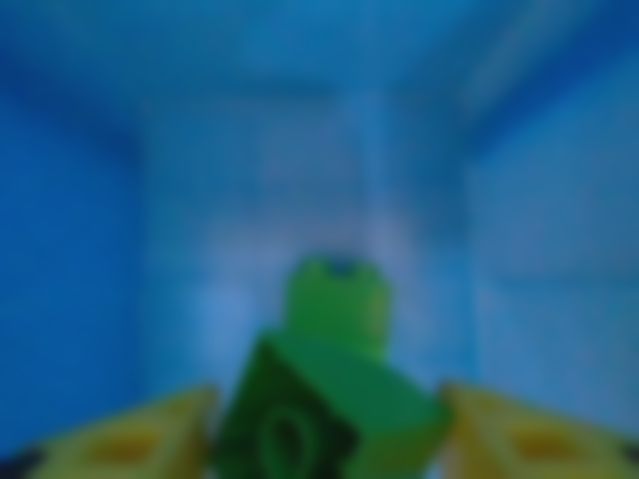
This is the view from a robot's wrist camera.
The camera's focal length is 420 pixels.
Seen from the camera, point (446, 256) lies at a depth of 0.16 meters.
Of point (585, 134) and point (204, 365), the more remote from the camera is point (204, 365).
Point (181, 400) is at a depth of 0.08 meters.
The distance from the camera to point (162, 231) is 0.16 meters.
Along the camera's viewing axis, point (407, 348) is 0.16 meters out.
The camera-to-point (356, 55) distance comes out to 0.13 meters.
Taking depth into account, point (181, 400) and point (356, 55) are 0.11 meters apart.
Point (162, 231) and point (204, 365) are 0.05 meters apart.
